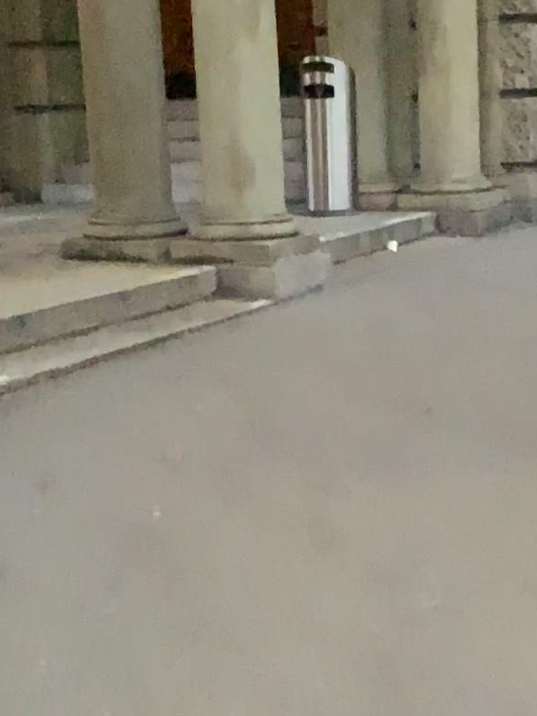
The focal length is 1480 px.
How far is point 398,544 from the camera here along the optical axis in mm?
3648

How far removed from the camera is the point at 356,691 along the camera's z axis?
9.28ft

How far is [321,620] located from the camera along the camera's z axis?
3.18 metres

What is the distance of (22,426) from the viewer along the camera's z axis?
4.91 m

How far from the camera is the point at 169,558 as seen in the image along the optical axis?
11.9 ft
